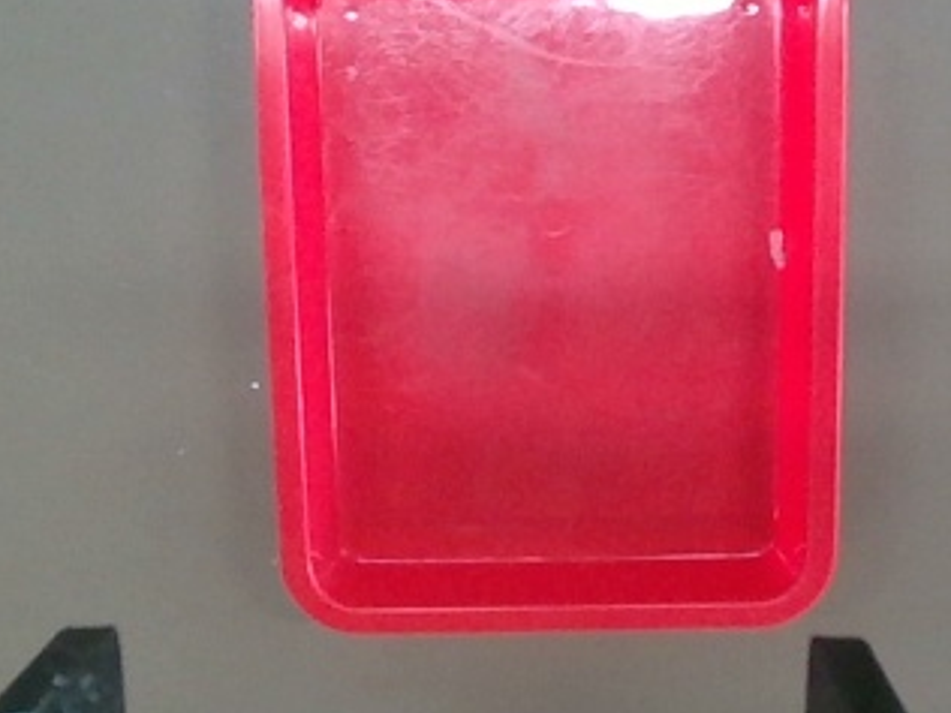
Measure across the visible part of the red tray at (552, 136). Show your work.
Real size ≈ 26.3 cm
Edges: (270, 279), (841, 269)
Size in the image = √((841 − 270)² + (279 − 269)²) = 571 px
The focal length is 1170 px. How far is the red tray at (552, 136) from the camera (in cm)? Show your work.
Depth = focal length × real size ÷ size in the image = 1170 × 26.3 ÷ 571 = 53.9 cm
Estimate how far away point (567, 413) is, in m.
0.57
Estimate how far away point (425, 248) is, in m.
0.56
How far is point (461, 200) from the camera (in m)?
0.56
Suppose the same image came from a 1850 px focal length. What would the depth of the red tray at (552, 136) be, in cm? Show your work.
Depth = focal length × real size ÷ size in the image = 1850 × 26.3 ÷ 571 = 85.2 cm
